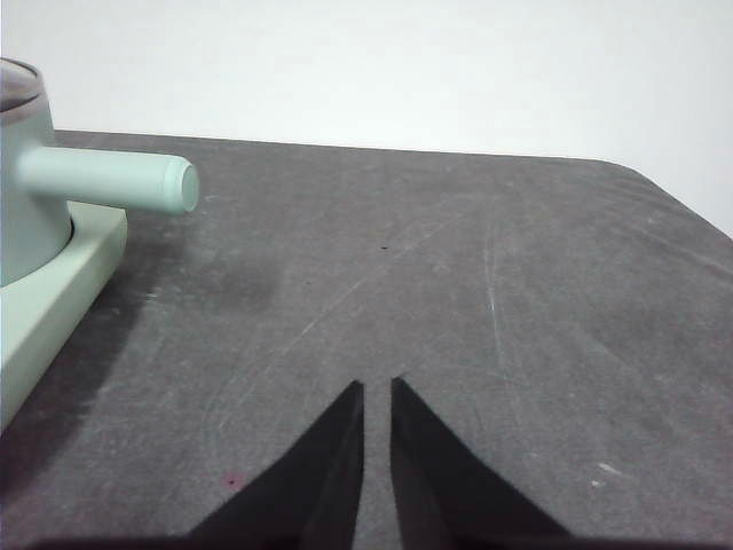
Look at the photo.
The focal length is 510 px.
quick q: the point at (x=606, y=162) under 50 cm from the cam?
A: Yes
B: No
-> B
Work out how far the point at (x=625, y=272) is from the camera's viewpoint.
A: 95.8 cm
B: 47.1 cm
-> B
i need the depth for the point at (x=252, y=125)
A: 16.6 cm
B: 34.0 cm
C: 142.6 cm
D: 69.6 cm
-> D
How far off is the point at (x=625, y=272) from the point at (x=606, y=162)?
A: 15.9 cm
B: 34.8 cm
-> B
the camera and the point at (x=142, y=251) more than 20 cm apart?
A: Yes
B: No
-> A
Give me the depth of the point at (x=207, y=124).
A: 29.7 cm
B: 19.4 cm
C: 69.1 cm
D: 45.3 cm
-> C
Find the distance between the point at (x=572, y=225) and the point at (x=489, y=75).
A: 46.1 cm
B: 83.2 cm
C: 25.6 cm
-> C
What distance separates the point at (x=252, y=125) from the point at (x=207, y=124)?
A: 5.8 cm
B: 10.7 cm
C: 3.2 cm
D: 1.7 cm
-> A
